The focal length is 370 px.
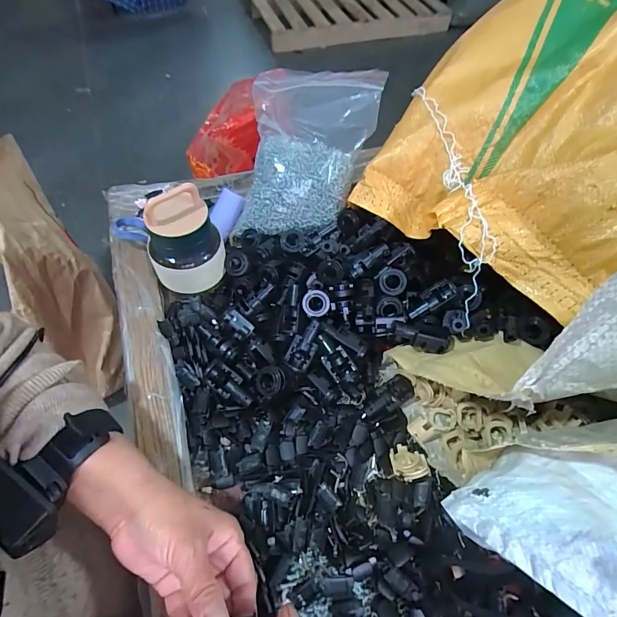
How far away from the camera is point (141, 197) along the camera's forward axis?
493 millimetres

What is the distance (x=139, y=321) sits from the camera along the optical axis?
0.400 m

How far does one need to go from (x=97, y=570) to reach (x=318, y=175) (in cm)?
42.1

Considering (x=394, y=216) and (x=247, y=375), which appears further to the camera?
(x=394, y=216)

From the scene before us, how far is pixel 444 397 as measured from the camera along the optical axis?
0.360m

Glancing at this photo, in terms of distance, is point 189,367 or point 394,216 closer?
point 189,367

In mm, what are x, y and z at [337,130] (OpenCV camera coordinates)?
(35, -215, 447)

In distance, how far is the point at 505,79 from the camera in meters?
0.376

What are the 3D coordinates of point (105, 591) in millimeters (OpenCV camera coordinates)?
(-163, 228, 297)

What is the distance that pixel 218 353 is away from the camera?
0.372 meters

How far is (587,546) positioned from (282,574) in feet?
0.691

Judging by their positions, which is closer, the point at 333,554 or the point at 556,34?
the point at 333,554

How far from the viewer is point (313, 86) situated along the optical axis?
16.11 inches

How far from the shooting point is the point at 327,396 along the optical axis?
1.163 feet

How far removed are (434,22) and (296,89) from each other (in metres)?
2.416

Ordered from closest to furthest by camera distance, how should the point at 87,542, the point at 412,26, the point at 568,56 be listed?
the point at 87,542
the point at 568,56
the point at 412,26

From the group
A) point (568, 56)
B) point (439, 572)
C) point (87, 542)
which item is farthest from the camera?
point (568, 56)

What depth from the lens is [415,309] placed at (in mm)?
381

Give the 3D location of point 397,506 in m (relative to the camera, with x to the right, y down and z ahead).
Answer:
(0.076, 0.170, 0.317)

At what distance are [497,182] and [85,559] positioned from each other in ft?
1.635

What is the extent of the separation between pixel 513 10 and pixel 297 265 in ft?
1.161

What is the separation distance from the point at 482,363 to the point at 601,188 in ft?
0.588

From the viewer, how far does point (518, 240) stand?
35.7 cm
